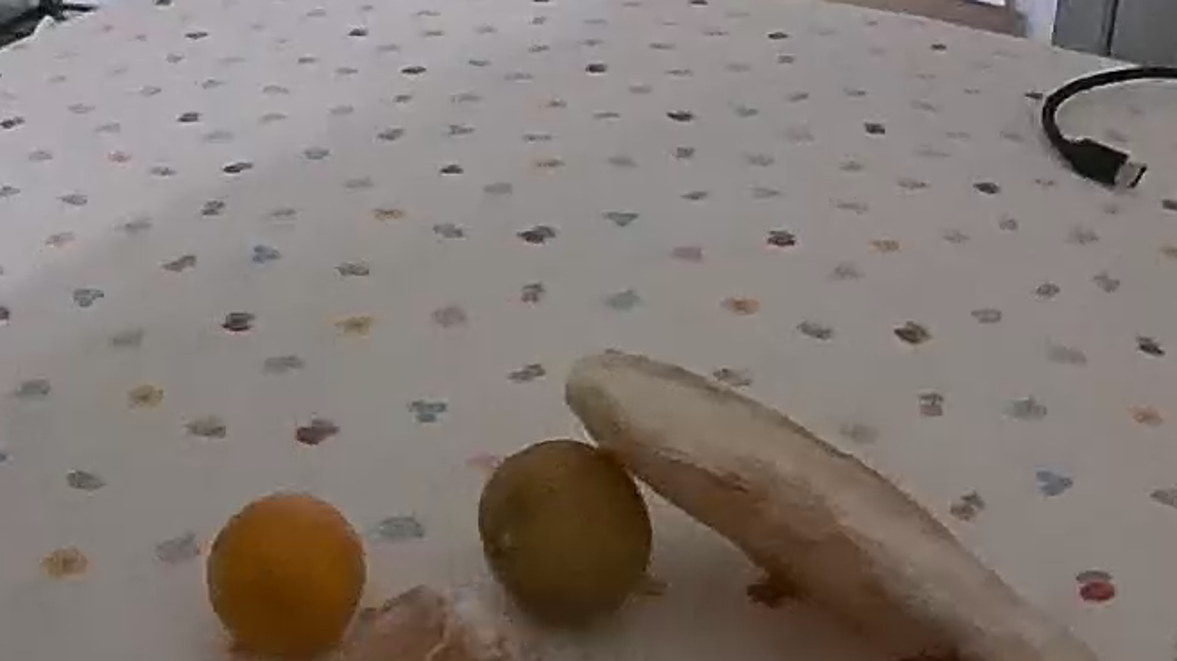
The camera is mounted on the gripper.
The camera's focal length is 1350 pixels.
In terms of the image's left and right, which way does the green-brown fruit @ (561, 518) go to reach the small orange fruit @ (283, 566)?
1) left
2) right
1
Estimate the width of the green-brown fruit @ (561, 518): is it below 1 cm?
1) No
2) Yes
1
Estimate the width of the small orange fruit @ (283, 566): is it below 1 cm?
1) No
2) Yes
1
